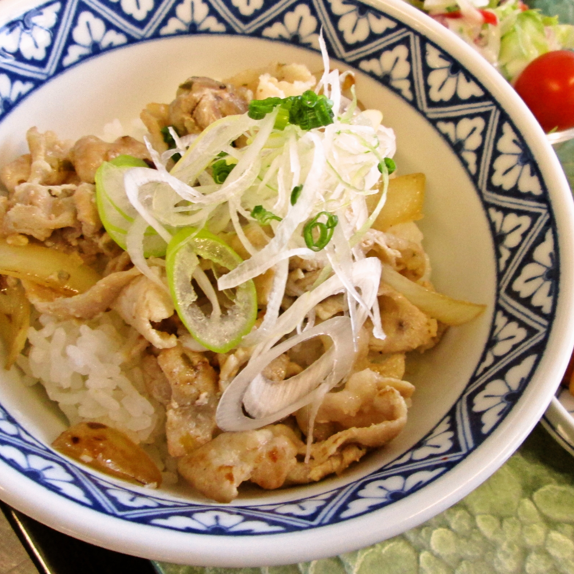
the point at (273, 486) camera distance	16.5 centimeters
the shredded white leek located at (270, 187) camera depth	17.4 centimeters
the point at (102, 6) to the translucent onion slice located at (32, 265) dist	8.8 centimeters
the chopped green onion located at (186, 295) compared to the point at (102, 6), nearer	The chopped green onion located at (186, 295)
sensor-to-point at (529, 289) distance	17.1 centimeters
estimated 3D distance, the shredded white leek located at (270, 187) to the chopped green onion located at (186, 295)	3.6 centimeters
